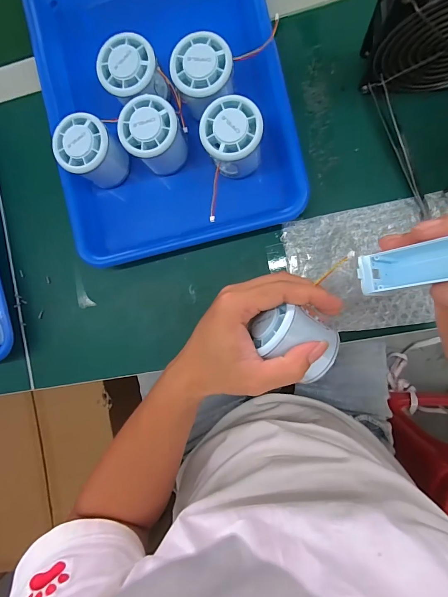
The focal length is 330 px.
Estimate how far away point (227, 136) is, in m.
0.294
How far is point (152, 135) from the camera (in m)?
0.304
